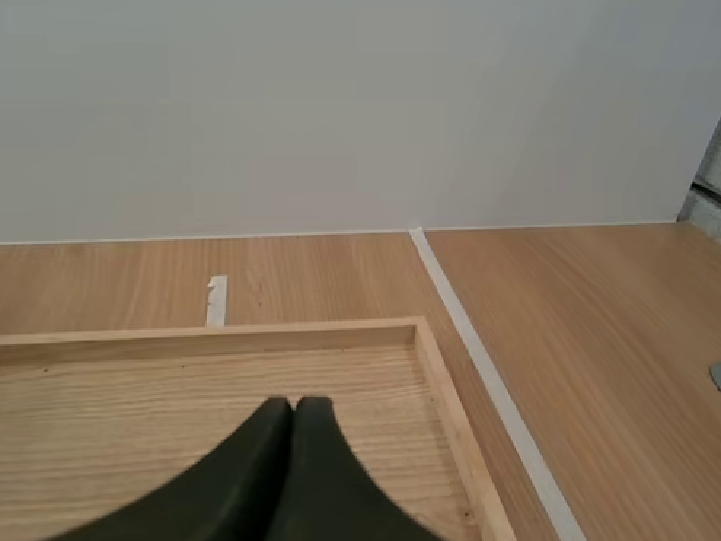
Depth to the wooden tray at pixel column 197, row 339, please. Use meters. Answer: 0.324 meters
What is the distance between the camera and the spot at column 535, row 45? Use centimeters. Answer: 41.5 centimeters
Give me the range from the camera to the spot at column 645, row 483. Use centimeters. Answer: 28.6 centimeters
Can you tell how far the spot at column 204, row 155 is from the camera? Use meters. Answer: 0.427 meters
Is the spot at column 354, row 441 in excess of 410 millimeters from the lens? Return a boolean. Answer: false
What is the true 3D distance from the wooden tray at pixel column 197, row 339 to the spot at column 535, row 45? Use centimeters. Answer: 31.6 centimeters
